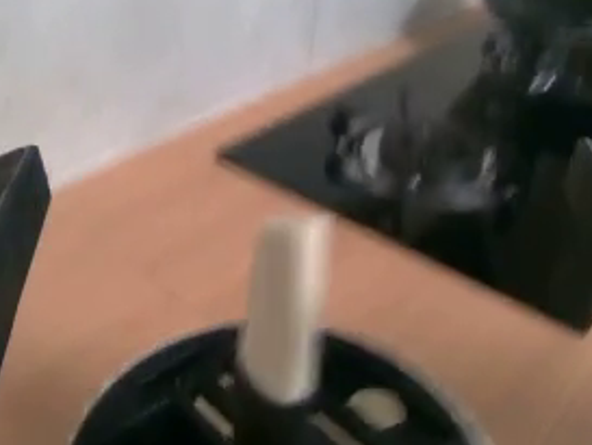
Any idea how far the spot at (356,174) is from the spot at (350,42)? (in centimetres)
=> I'd say 32.8 cm.
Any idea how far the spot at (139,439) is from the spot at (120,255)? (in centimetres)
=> I'd say 42.9 cm.
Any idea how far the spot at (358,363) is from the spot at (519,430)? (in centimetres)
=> I'd say 30.3 cm.
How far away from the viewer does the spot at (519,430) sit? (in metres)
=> The spot at (519,430) sits about 0.529 m away.
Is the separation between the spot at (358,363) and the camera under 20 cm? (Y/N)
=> N
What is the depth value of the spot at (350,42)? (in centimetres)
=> I'd say 105.6 cm.
